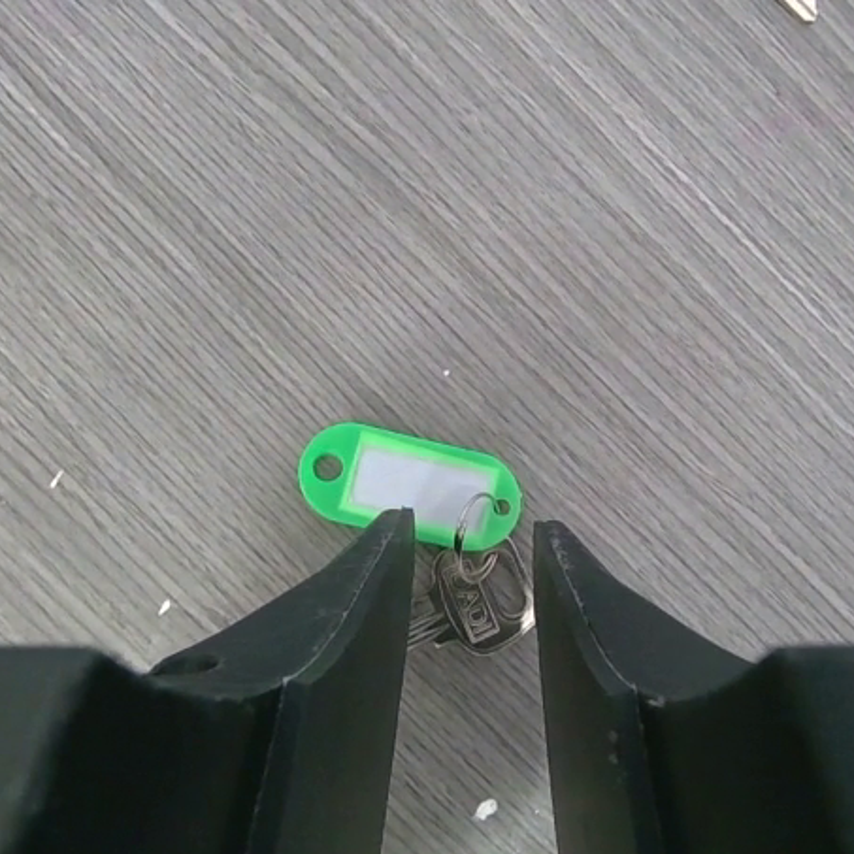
lateral move to align with the green-headed key (centimetres; count left as positive):
+2.4
the green-headed key offset from fingertips along pointing direction (centimetres):
1.7
